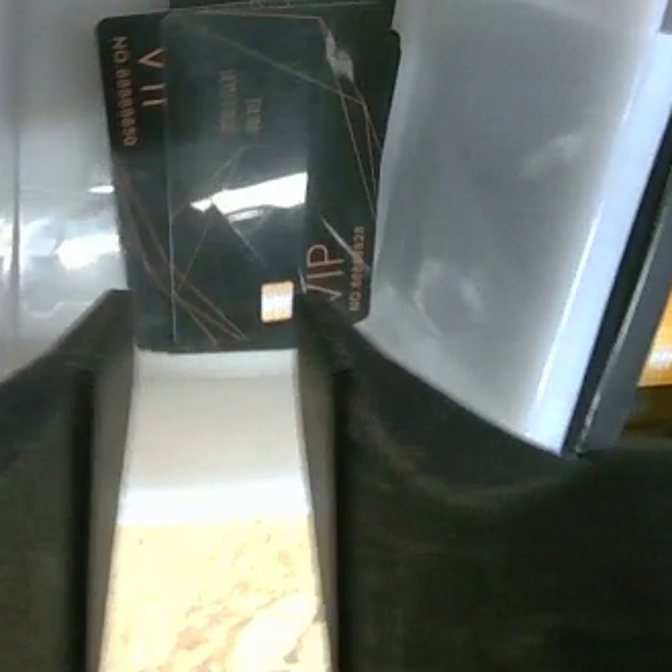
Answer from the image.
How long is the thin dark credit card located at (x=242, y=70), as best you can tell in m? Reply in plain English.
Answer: The length of the thin dark credit card located at (x=242, y=70) is about 0.087 m.
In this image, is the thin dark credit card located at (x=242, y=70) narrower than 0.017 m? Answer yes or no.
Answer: no
